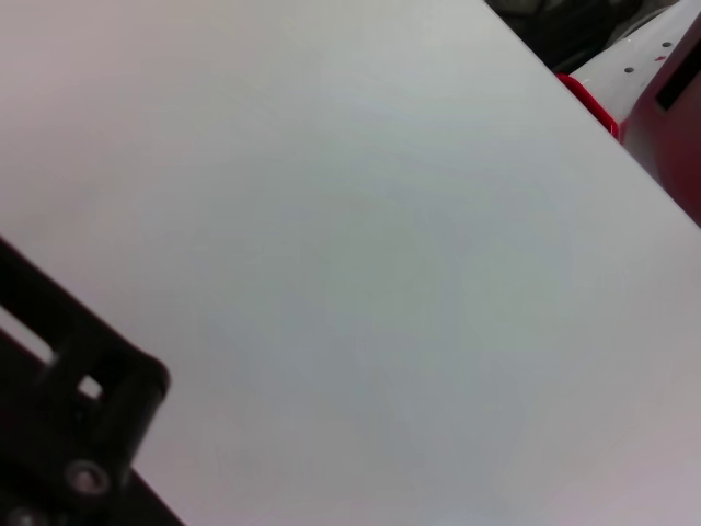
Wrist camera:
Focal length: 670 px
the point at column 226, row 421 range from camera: 21.4 centimeters
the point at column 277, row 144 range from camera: 23.8 centimeters
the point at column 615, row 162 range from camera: 23.0 centimeters
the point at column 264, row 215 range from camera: 23.2 centimeters
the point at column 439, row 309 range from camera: 22.0 centimeters
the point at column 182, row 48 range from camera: 25.0 centimeters
